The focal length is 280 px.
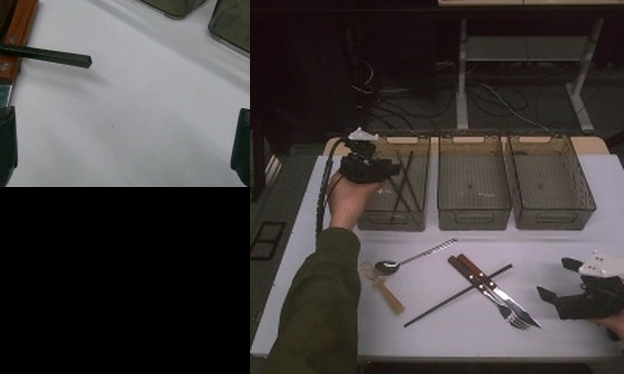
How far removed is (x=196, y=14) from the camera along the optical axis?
23.5 centimetres

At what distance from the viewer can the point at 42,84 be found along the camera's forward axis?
0.581ft

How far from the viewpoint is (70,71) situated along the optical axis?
0.610 ft

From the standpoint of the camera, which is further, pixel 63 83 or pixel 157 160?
pixel 63 83

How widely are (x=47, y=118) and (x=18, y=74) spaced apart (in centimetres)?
4.4

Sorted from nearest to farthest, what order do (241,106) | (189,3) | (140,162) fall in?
(140,162) < (241,106) < (189,3)

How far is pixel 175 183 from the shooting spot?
0.141m

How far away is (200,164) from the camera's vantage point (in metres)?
0.149

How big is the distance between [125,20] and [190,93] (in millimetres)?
84

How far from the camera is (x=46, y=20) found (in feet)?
0.724

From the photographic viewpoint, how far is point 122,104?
0.171m

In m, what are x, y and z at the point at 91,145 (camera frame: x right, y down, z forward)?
(-0.019, 0.029, 0.151)

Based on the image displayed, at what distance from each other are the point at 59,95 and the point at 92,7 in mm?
99

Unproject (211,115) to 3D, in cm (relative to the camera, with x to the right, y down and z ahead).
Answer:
(5.0, 1.3, 17.0)

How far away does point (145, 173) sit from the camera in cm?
14.3

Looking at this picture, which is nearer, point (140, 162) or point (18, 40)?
point (140, 162)

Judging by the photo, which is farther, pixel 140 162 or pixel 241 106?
pixel 241 106

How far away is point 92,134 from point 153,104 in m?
0.043

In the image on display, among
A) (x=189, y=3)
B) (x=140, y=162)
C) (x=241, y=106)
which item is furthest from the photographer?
(x=189, y=3)

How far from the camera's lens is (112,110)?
0.549ft

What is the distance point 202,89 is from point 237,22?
0.055m

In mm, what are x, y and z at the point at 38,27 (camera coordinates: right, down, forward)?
(-68, -53, 215)

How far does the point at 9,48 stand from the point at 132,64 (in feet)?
0.274
